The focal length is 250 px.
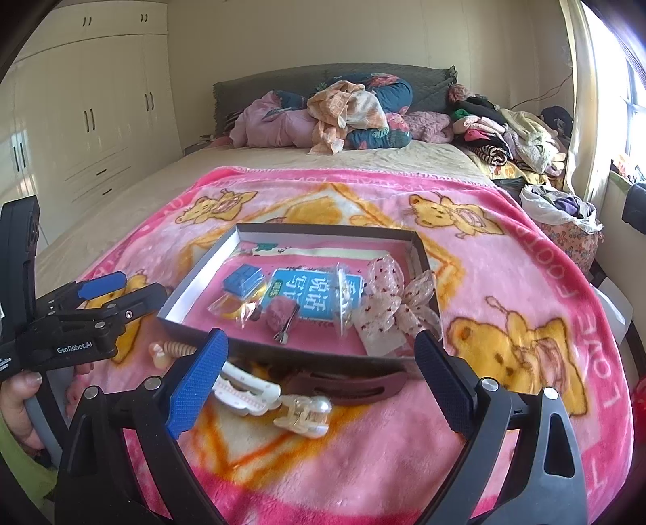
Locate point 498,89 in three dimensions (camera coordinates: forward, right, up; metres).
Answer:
(1.345, 1.588, 1.571)

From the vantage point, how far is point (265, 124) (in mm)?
1271

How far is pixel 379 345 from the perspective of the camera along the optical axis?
8.88 inches

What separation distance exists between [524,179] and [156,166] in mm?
3292

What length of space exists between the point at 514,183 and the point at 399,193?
45.16 inches

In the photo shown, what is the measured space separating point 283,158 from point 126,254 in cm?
81.6

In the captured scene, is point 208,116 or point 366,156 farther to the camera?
point 208,116

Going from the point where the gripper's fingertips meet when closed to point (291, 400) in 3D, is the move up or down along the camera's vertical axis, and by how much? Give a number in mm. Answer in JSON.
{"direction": "down", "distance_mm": 74}

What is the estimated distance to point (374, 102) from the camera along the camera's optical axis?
1003 millimetres

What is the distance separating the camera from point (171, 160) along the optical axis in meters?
2.342

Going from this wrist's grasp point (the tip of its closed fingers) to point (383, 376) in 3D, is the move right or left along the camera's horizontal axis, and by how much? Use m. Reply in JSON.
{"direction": "right", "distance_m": 0.052}

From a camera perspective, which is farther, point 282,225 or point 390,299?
point 282,225

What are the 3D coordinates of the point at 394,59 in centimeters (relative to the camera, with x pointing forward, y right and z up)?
(149.9, 62.5, 174.0)

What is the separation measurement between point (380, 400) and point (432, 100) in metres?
2.052

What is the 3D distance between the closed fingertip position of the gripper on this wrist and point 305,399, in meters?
0.087

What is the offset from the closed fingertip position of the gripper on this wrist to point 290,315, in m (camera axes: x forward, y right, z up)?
(0.124, -0.032, -0.016)

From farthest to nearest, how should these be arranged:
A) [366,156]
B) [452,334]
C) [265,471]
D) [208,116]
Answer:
[208,116] → [366,156] → [452,334] → [265,471]

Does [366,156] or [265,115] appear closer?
[366,156]

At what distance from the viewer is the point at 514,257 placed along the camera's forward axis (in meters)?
0.342

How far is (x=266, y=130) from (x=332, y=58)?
1.151 meters

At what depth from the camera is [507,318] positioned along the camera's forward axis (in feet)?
0.806

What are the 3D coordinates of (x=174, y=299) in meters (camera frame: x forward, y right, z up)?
(0.266, -0.180, -0.042)

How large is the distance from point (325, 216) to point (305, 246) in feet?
0.400

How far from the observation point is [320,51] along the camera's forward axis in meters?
1.576

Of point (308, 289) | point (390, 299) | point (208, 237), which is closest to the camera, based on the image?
point (390, 299)

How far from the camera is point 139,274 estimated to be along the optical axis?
369 millimetres

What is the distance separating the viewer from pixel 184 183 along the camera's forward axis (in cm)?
90.5
